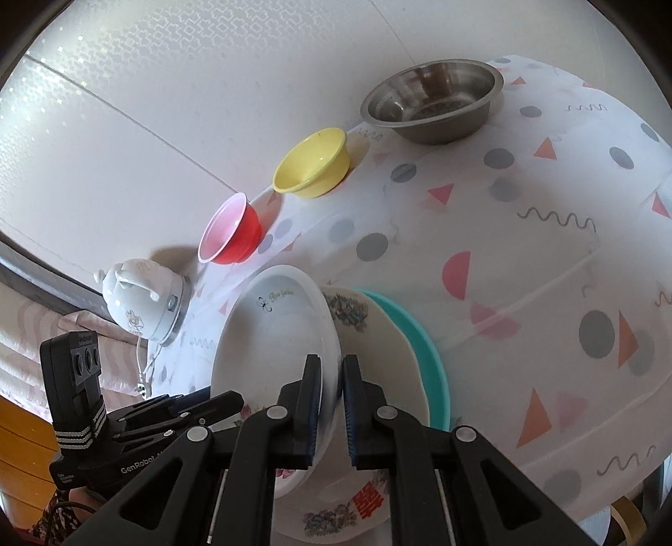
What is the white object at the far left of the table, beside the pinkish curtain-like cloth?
a white kettle
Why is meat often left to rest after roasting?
Resting lets the juices settle back into the meat, so less runs out when it is cut.
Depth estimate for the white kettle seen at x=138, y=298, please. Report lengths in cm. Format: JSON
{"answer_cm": 36.1}
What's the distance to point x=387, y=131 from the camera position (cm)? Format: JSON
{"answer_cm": 29.2}
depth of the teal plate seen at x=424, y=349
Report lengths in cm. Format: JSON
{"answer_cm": 15.8}
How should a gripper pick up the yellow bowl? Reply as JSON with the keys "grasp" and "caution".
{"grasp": "pinch the rim with one jaw inside and one outside", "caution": "lift it straight up and keep it level"}
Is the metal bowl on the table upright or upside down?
upright
